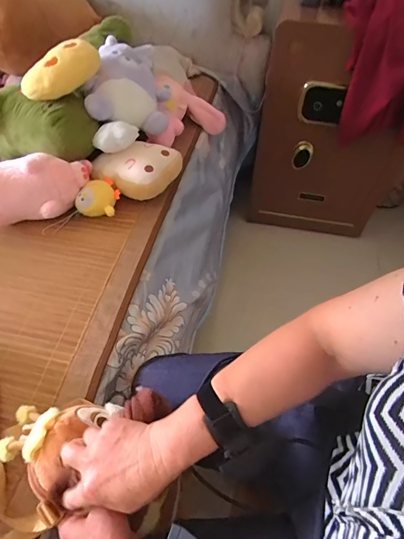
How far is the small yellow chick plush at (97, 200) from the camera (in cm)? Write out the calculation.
Edges: (75, 198), (119, 198)
Physical size ≈ 9.4 cm
Size in the image = 119 − 75 = 44 px
Focal length ≈ 350 px
Depth = focal length × physical size ÷ size in the image = 350 × 9.4 ÷ 44 = 74.8 cm
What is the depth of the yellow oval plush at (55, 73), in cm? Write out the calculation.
Edges: (28, 99), (92, 45)
Physical size ≈ 16.6 cm
Size in the image = √((92 − 28)² + (99 − 45)²) = 84 px
Depth = focal length × physical size ÷ size in the image = 350 × 16.6 ÷ 84 = 69.2 cm
